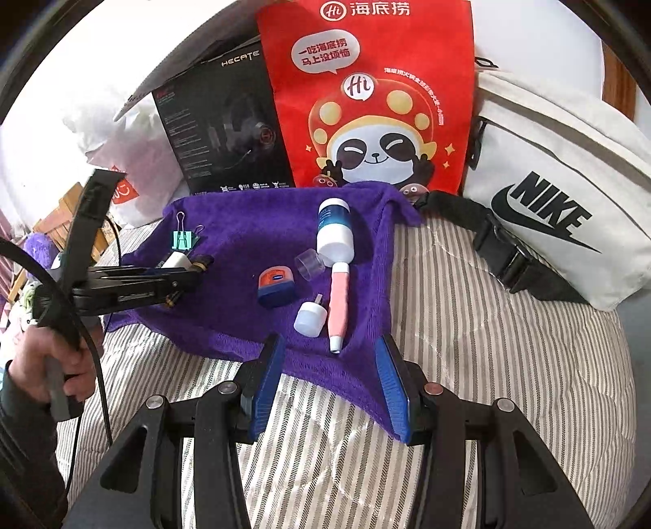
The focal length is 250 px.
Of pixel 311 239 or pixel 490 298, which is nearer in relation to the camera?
pixel 490 298

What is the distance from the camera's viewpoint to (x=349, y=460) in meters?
0.142

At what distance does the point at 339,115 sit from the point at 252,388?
0.279 m

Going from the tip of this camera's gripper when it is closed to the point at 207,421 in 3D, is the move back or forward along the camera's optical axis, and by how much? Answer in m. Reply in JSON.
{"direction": "back", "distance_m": 0.070}

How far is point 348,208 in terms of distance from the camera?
0.903 ft

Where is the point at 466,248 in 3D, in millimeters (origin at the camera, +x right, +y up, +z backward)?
(155, 33, -253)

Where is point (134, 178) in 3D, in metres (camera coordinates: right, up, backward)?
(-0.326, 0.163, -0.295)

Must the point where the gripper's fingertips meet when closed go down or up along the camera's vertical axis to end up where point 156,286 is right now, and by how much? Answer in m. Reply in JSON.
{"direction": "up", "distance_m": 0.029}

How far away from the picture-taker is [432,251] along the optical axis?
10.07 inches

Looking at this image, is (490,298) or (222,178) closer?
(490,298)

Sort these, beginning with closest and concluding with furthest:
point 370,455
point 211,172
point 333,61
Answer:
point 370,455 < point 333,61 < point 211,172

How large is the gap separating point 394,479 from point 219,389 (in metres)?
0.142

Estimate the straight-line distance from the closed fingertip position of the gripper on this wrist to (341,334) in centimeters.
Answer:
6.5

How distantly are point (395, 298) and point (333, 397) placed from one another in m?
0.105

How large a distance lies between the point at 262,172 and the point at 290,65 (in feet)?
0.558

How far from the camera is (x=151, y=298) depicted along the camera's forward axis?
15.7cm

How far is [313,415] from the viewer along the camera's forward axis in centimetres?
16.7

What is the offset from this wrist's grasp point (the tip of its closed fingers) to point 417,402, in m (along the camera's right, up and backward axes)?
(0.027, -0.004, 0.059)

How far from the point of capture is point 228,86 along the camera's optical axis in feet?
0.777

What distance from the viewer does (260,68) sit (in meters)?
0.215

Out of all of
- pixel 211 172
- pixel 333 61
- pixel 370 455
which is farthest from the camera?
pixel 211 172

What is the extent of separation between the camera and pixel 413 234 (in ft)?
0.907

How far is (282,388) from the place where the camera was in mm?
184

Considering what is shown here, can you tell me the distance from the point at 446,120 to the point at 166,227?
0.406m

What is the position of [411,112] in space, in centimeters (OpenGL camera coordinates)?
(8.8, 17.8, -21.9)

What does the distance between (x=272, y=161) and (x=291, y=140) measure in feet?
0.187

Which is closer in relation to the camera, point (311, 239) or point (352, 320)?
point (352, 320)
